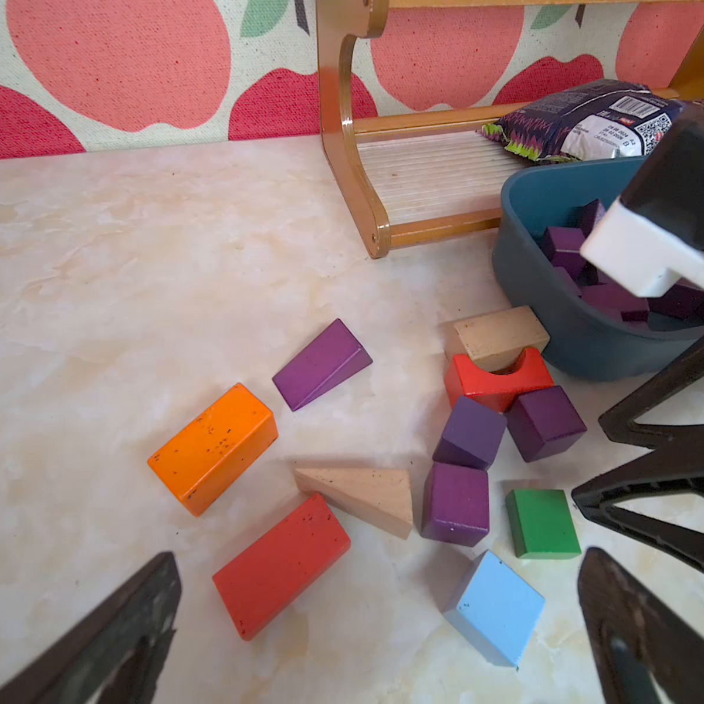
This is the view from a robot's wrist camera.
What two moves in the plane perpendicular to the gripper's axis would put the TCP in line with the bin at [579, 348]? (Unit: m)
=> Aligning the claw with the bin at [579, 348] in the gripper's own frame takes 0.130 meters to the right and 0.027 meters down.
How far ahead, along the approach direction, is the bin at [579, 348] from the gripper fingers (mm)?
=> I'd say 158 millimeters.
